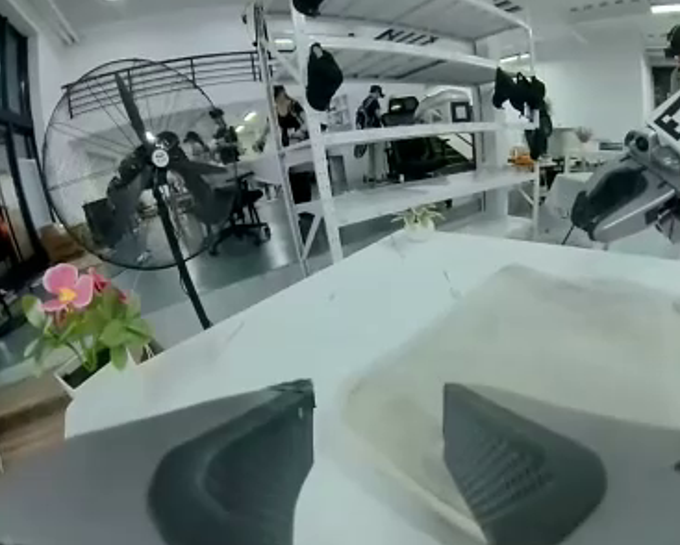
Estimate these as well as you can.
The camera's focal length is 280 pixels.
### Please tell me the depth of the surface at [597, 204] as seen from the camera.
235 mm

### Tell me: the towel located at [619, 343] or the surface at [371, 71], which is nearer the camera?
The towel located at [619, 343]

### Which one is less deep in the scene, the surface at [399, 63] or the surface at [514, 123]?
The surface at [399, 63]

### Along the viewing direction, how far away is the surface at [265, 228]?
2815 mm

